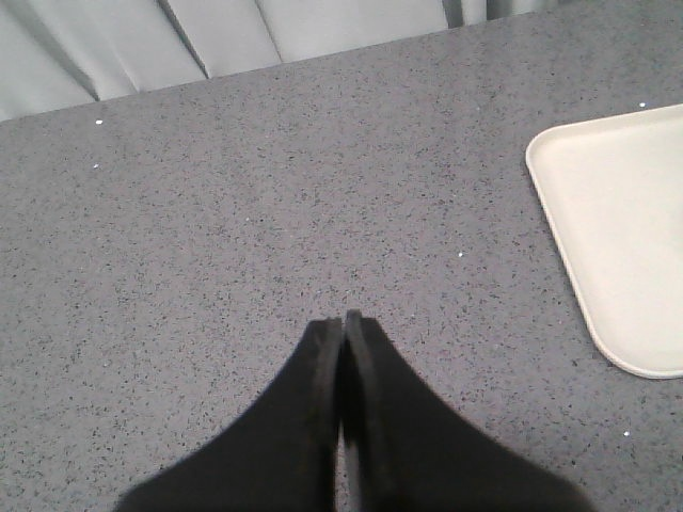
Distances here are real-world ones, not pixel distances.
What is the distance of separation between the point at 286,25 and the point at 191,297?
326mm

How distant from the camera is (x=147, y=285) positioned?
44.5 centimetres

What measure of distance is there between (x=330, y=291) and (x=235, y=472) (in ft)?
1.119

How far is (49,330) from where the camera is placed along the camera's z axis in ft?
1.431

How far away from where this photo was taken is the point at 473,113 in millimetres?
492

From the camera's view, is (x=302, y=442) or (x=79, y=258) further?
(x=79, y=258)

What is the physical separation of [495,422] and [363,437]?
0.269m

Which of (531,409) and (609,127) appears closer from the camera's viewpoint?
(531,409)

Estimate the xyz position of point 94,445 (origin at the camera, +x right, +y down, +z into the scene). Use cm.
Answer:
(-17.2, 14.8, 36.7)

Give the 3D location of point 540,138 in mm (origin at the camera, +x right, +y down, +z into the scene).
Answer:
(165, -79, 439)

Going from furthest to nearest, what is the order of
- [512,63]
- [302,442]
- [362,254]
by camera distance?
[512,63]
[362,254]
[302,442]

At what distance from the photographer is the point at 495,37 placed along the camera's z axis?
55.5 centimetres

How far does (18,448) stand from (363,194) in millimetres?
324

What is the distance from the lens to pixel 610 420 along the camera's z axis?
30.9 cm

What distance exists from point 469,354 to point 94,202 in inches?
15.36

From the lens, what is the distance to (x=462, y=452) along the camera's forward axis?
0.068 m

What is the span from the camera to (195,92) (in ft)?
1.987

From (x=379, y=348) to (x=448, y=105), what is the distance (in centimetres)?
43.9

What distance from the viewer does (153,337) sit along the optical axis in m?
0.411

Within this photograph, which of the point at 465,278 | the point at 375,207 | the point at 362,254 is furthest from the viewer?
the point at 375,207

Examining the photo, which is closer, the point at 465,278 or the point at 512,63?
the point at 465,278

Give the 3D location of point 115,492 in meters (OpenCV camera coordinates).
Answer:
(-0.148, 0.170, 0.344)

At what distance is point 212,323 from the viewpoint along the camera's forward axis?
408 mm
